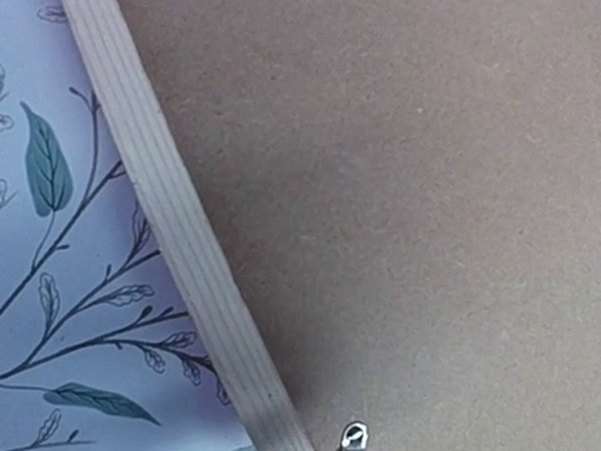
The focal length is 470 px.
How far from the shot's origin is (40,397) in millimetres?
117

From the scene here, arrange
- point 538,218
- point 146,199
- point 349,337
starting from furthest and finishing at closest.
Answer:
point 538,218, point 349,337, point 146,199

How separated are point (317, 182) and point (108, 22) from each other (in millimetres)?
75

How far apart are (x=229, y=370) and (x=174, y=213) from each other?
0.043 meters

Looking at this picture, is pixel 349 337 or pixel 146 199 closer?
pixel 146 199

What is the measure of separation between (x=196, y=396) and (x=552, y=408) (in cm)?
13.8

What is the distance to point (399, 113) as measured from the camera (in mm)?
145

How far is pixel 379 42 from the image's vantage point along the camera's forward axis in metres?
0.145

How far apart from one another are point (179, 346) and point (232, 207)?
4.4cm

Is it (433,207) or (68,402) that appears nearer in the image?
(68,402)

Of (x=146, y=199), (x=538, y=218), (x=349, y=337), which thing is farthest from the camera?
(x=538, y=218)

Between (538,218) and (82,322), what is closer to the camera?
(82,322)

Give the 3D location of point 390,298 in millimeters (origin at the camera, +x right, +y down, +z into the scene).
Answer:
(28, 22, 141)

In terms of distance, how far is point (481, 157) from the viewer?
0.154 meters

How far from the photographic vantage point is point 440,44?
15.2 cm

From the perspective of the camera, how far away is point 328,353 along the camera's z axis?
13.3 cm

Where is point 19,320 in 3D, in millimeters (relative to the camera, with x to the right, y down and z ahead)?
(-81, 26, 117)

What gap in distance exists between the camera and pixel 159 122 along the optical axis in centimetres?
11.5

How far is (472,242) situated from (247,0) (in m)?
0.106

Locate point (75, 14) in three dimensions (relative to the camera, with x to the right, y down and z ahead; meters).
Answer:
(-0.061, -0.059, 0.111)

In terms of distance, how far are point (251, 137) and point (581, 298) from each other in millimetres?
144

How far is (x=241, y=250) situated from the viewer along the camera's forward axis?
0.127 meters

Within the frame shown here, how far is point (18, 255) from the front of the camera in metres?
0.118
